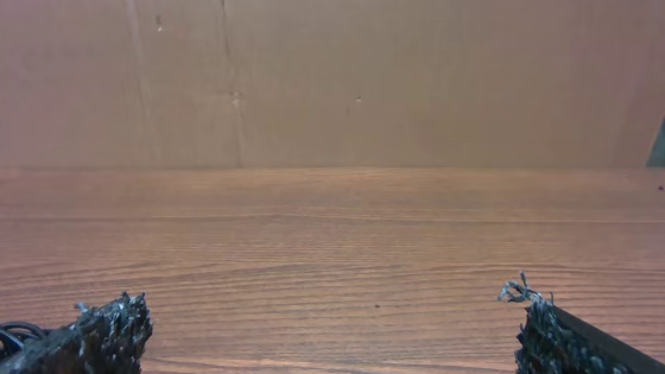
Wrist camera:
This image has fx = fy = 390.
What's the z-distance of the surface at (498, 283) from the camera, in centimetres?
It's roughly 37.6 cm from the lens.

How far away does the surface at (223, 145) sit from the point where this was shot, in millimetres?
Roughly 633 mm from the viewpoint.

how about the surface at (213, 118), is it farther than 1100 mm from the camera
no

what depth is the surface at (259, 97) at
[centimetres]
Estimated at 59.6 cm.

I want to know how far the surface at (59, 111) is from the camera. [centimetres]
62.0 cm.

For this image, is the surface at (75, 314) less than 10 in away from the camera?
no

